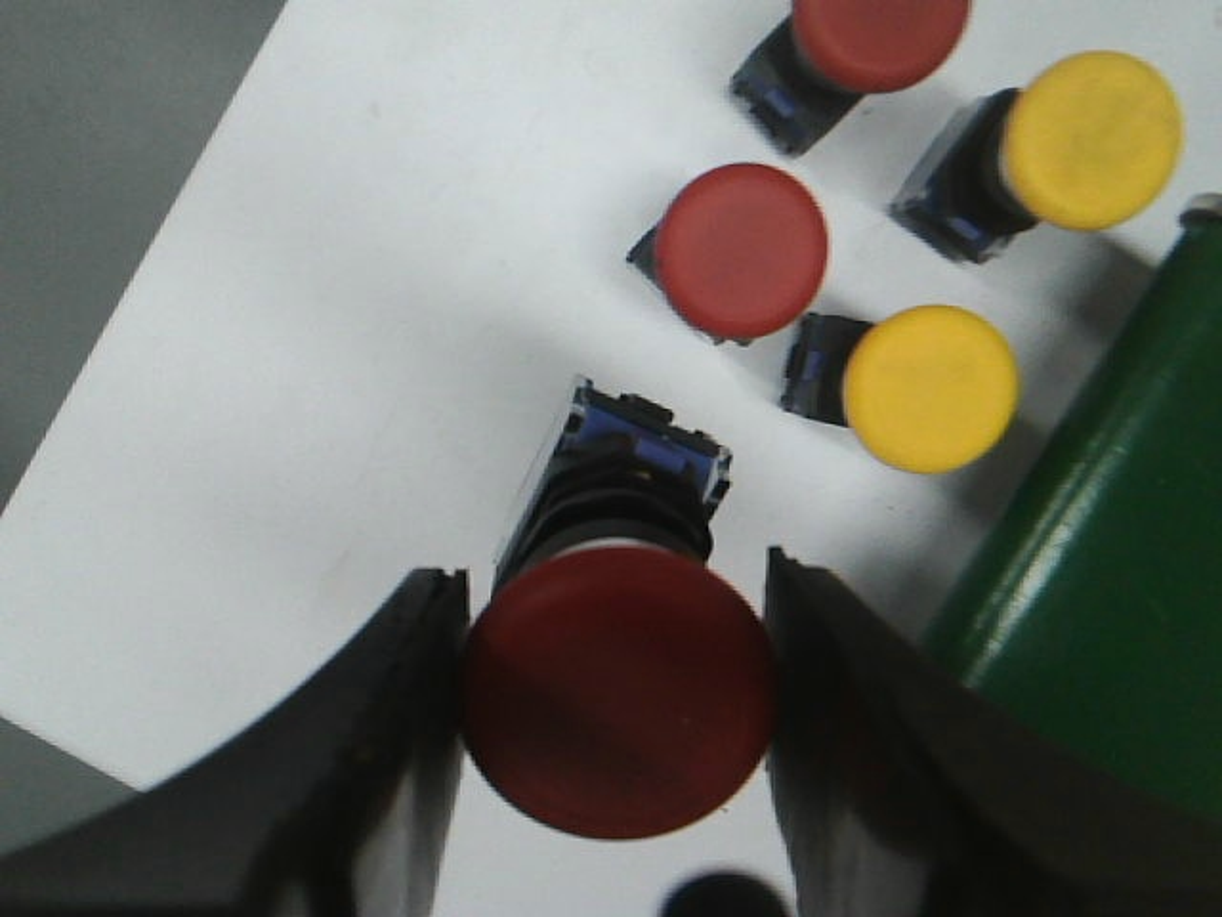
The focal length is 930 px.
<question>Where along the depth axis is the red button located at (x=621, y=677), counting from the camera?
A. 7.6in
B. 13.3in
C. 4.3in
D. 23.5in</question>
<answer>C.</answer>
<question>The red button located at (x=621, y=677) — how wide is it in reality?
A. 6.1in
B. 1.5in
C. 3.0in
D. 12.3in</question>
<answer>B.</answer>
